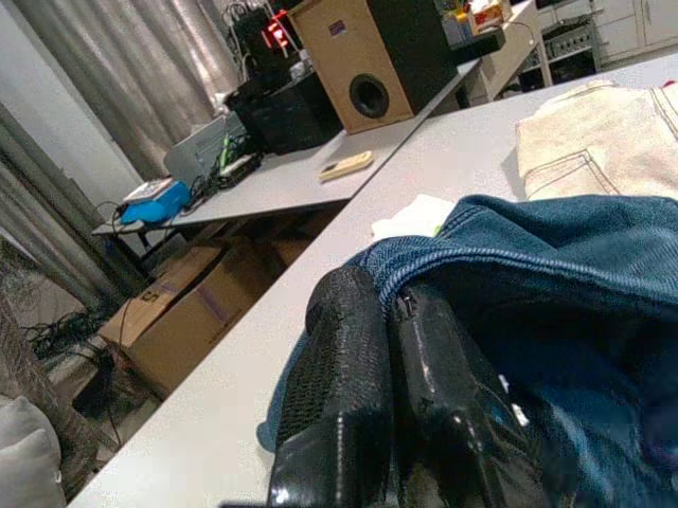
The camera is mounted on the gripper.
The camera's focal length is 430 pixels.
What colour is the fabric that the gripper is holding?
The fabric held by the gripper is blue.

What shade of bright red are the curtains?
They aren't red; they're greyish.

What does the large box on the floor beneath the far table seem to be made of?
It seems to be made of cardboard.

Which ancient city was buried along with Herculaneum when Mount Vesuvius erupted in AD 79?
The city of Pompeii was buried in that eruption.

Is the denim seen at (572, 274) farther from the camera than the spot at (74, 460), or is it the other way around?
The spot at (74, 460).

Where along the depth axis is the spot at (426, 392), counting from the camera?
Around 6.0 centimetres.

